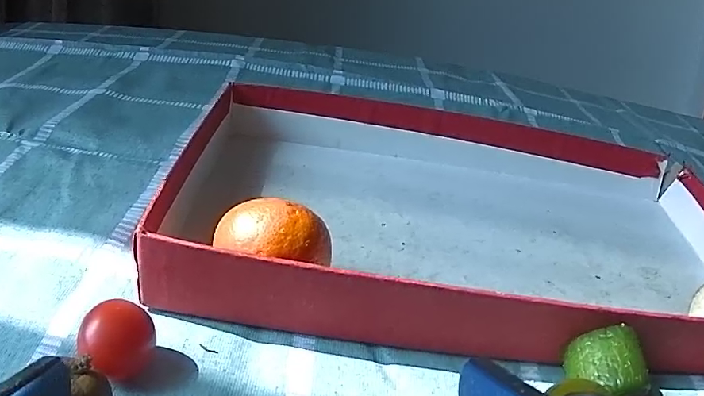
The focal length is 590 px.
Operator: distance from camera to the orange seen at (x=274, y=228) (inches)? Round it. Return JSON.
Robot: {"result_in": 8}
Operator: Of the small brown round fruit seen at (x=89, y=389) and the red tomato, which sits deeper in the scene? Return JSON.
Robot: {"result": "red tomato"}
